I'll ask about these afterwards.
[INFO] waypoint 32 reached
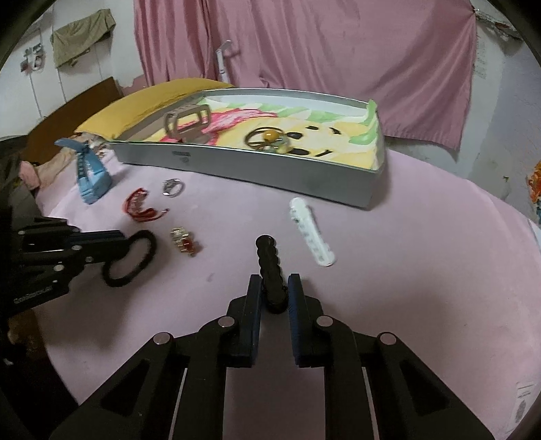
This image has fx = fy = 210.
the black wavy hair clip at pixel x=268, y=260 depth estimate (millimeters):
133
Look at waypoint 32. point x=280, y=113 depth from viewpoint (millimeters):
315
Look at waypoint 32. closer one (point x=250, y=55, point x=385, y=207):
point x=385, y=207
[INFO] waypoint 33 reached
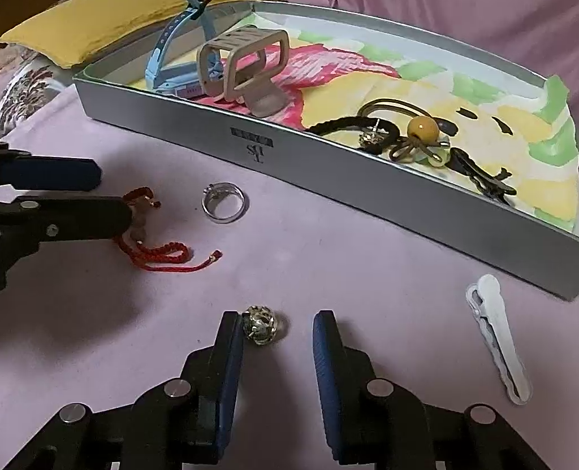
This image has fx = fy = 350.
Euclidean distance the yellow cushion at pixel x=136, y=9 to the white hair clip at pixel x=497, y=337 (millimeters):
689
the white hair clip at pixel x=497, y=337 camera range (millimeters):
118
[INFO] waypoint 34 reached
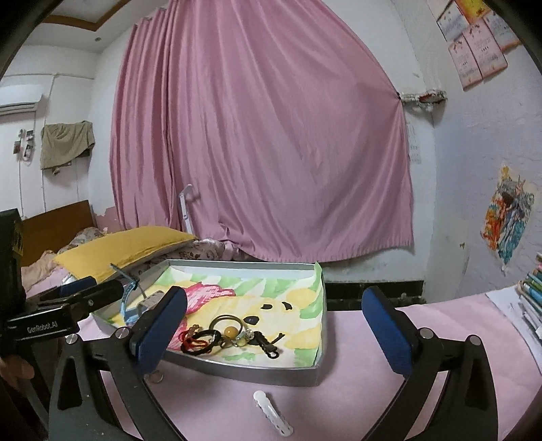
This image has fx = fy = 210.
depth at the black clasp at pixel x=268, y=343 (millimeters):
226
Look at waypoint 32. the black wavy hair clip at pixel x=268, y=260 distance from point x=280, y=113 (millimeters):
272
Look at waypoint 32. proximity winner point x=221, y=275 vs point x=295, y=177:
point x=221, y=275
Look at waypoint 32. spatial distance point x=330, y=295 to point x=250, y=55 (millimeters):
1465
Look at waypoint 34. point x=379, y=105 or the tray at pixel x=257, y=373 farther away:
point x=379, y=105
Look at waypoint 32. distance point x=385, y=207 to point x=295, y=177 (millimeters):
85
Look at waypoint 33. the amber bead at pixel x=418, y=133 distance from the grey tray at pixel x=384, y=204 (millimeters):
53
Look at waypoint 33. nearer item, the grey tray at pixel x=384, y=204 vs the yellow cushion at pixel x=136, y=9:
grey tray
